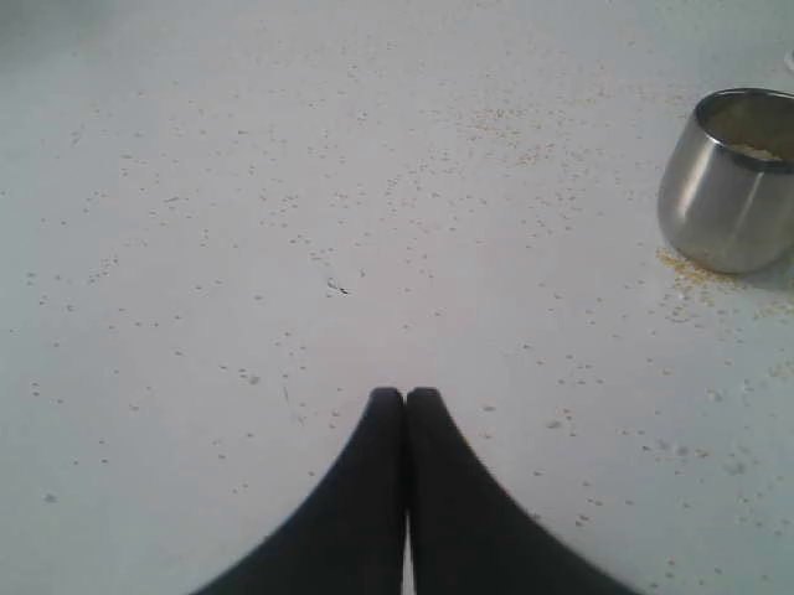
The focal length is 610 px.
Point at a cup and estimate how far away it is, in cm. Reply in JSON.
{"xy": [733, 179], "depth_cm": 28.2}
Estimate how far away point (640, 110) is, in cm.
44.6
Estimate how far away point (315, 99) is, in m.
0.475
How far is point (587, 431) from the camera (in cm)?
26.1
